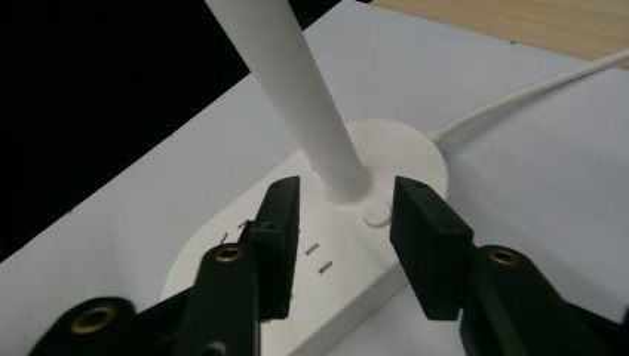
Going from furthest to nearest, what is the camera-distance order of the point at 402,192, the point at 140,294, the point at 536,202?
1. the point at 140,294
2. the point at 536,202
3. the point at 402,192

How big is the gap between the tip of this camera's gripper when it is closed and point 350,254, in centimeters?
5.7

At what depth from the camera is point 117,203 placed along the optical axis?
32.0 cm

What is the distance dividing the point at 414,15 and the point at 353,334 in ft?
0.936

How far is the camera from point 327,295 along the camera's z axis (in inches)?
5.96

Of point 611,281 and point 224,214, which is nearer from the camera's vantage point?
point 611,281

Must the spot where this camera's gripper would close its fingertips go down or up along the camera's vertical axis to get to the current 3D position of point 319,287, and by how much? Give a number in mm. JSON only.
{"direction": "down", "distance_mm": 46}

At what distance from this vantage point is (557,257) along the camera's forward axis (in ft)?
0.491

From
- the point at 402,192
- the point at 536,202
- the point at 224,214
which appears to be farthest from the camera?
the point at 224,214

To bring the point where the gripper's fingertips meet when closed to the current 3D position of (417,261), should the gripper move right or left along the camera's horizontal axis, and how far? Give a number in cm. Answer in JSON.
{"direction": "right", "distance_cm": 1.9}

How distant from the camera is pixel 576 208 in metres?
0.158

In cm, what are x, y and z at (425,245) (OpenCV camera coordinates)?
(2.8, 1.7, 8.0)

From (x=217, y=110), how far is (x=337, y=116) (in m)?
0.245

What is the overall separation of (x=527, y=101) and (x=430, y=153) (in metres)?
0.087

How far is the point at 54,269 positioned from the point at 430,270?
14.02 inches

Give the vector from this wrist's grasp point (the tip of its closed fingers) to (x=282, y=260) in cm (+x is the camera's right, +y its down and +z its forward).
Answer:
(-1.6, 1.2, -3.9)

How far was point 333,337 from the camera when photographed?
15.7cm

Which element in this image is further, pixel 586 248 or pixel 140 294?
pixel 140 294

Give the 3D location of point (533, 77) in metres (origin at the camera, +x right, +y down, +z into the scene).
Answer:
(0.146, -0.067, 0.213)

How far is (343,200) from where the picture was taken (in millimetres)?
174

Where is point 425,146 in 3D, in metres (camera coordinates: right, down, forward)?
(0.062, -0.018, 0.179)

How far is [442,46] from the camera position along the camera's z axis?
265 mm

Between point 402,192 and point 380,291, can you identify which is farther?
point 380,291

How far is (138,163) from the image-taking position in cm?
34.9

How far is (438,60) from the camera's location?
0.846 ft

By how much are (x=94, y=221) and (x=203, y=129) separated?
0.141 meters

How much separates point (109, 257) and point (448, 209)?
0.295 meters
